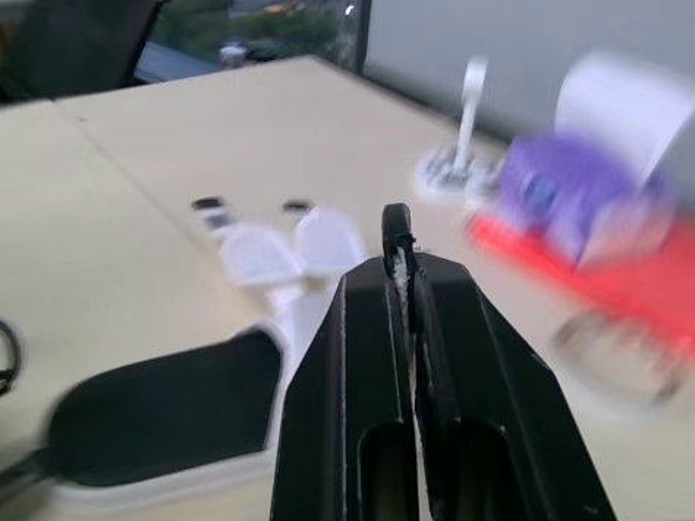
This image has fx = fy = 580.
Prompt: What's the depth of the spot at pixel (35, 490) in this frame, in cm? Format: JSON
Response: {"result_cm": 28.2}

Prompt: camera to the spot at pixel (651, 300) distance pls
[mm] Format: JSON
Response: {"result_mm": 434}

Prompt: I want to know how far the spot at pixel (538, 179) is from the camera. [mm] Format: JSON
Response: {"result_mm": 467}

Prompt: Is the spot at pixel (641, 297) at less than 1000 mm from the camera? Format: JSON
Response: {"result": true}

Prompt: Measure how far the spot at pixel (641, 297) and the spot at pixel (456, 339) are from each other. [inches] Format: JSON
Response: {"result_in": 16.5}

